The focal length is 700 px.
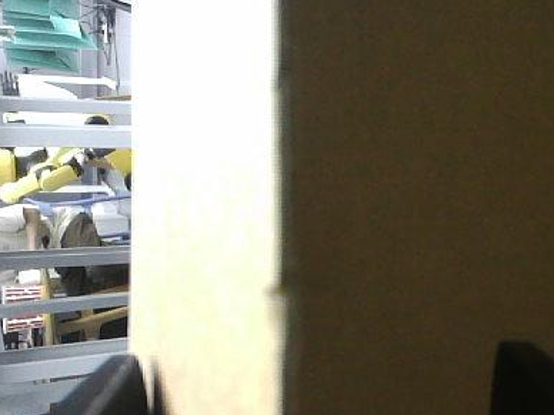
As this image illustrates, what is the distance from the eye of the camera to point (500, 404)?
111mm

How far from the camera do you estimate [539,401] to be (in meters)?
0.096

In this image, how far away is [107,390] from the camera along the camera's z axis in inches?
3.98

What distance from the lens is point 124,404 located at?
10.3cm
